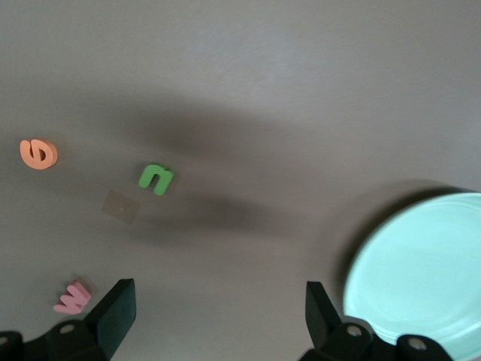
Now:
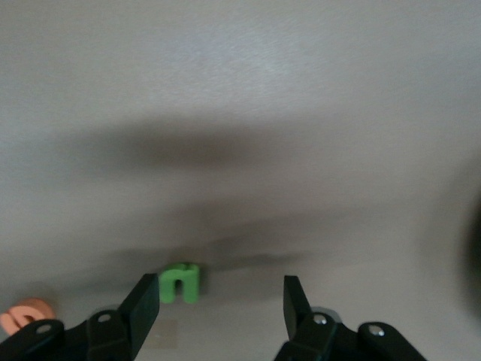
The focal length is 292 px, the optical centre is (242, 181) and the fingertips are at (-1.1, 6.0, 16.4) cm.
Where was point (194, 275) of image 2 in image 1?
[168, 176]
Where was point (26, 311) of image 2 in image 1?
[42, 146]
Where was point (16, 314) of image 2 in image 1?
[34, 145]
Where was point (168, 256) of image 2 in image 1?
[157, 156]
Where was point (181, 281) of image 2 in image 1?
[158, 176]
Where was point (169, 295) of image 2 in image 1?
[146, 182]
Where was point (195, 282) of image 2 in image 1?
[167, 181]
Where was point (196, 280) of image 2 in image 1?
[168, 181]
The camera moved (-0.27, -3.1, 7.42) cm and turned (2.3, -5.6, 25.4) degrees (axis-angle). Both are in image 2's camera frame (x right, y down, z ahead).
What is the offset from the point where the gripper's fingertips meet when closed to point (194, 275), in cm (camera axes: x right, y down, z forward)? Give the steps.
Same point in image 1: (168, 176)
Lens distortion: small
Without the rotation = (168, 176) rotated by (-2.3, 5.6, -25.4) degrees = (204, 213)
Shift in y = 213 - 275 = -62 px
Pixels from centre = 213 - 181 = 32 px
Depth = (focal length * move down - pixels from centre * move ahead) / shift = (292 * (-3.1) - 32 * 7.42) / (-62) = (-905.2 - 237.44) / (-62) = -1142.64 / (-62) = 18.4 cm
Right of the camera = (x - centre x) * depth / focal length = (194 - 242) * 18.4 / 292 = -3.0 cm
Down from the camera = (y - centre y) * depth / focal length = (275 - 181) * 18.4 / 292 = 5.9 cm
Offset = (right, down, depth) - fingertips = (-3.0, 5.9, 18.4) - (-1.1, 6.0, 16.4) = (-1.9, -0.1, 2.0) cm
Would the fingertips close on that exact spot? no
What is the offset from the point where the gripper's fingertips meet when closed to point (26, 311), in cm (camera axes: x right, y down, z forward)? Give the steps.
Same point in image 1: (42, 146)
Lens distortion: small
Without the rotation = (42, 146) rotated by (-2.3, 5.6, -25.4) degrees = (87, 237)
Shift in y = 237 - 311 = -74 px
Pixels from centre = 237 - 181 = 56 px
Depth = (focal length * move down - pixels from centre * move ahead) / shift = (292 * (-3.1) - 56 * 7.42) / (-74) = (-905.2 - 415.52) / (-74) = -1320.72 / (-74) = 17.8 cm
Right of the camera: about -13.3 cm
Down from the camera: about 8.0 cm
Offset = (right, down, depth) - fingertips = (-13.3, 8.0, 17.8) - (-1.1, 6.0, 16.4) = (-12.2, 2.0, 1.4) cm
Would the fingertips close on that exact spot? no
